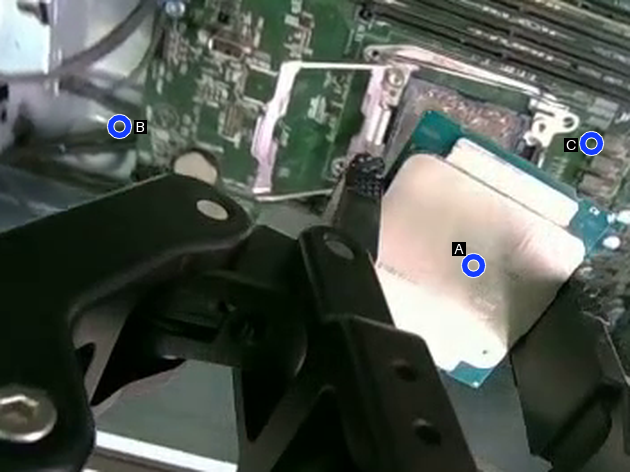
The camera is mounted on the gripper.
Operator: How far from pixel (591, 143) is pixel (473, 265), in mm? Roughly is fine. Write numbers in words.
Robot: two hundred twelve millimetres
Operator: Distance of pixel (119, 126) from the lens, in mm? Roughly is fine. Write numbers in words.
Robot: three hundred seventy-two millimetres
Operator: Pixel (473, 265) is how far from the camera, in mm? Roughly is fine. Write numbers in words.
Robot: one hundred forty-four millimetres
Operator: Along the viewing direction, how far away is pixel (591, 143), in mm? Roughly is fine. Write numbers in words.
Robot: three hundred twenty-six millimetres
